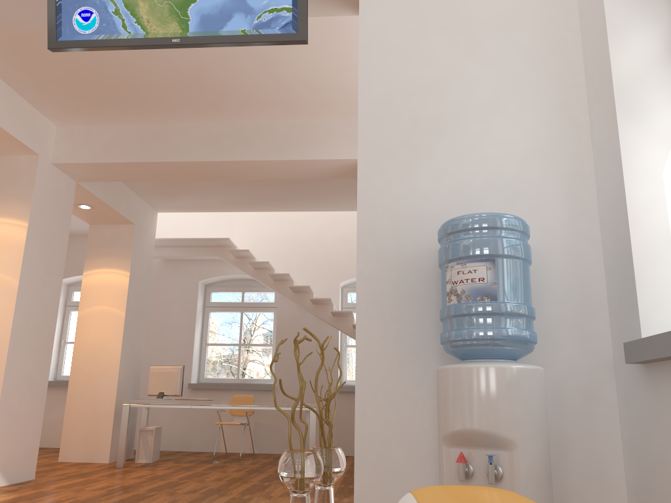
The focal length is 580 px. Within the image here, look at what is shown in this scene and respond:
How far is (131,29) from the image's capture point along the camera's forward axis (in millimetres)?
3056

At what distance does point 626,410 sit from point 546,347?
392 millimetres

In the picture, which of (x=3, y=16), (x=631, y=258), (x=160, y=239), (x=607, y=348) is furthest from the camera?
(x=160, y=239)

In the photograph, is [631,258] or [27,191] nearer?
[631,258]

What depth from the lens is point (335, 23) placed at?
4182 mm

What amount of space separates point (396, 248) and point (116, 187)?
5416 mm

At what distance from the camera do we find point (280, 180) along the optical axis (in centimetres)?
716

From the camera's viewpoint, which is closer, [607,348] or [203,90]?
[607,348]

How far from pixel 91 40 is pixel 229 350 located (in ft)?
28.7

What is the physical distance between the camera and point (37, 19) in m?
3.57

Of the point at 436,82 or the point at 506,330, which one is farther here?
the point at 436,82

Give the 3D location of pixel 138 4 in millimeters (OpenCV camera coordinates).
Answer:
(-1035, -1300, 3054)

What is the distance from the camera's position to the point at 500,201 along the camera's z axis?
274 cm

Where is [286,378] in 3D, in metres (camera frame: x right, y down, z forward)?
(-0.75, 1.96, 8.93)

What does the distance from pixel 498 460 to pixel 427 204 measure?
1.21m

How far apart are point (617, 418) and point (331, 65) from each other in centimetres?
338

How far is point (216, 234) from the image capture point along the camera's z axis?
9.62 metres

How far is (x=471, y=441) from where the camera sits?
2.11m

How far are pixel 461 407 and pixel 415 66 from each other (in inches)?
68.0

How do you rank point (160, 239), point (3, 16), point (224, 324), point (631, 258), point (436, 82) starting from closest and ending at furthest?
point (631, 258) < point (436, 82) < point (3, 16) < point (160, 239) < point (224, 324)

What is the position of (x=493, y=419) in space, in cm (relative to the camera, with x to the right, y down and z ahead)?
(56, 60, 207)

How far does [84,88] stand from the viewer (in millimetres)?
5127

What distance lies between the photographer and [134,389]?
7.66 metres
